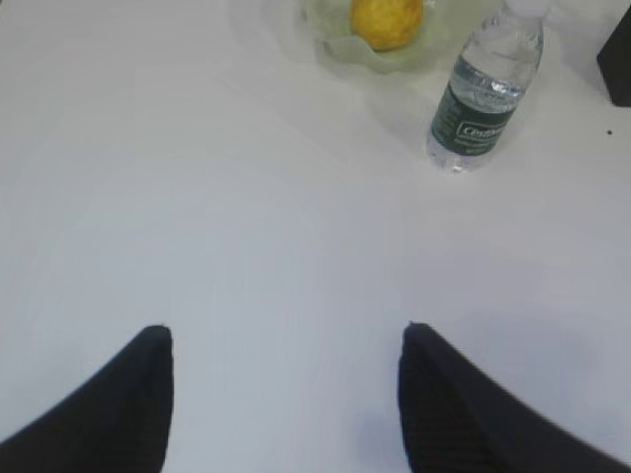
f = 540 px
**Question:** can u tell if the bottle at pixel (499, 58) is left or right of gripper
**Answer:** Right

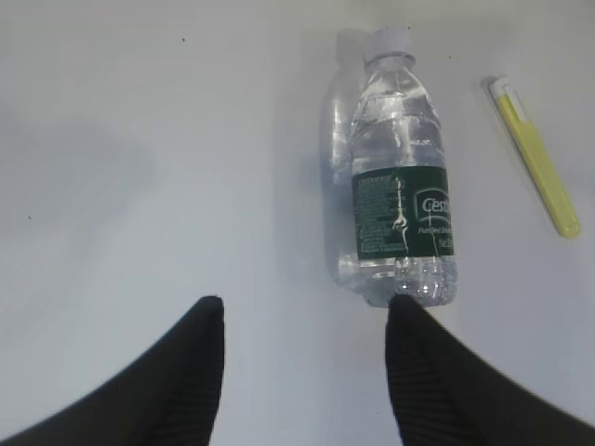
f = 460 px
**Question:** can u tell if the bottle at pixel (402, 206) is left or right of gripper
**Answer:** Right

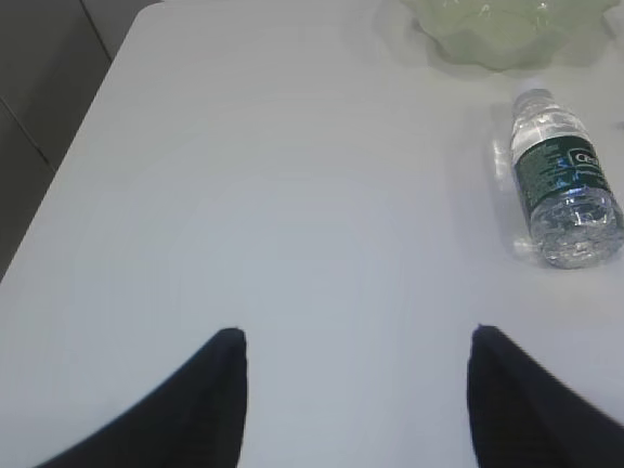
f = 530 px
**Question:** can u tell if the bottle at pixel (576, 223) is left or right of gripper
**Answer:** Right

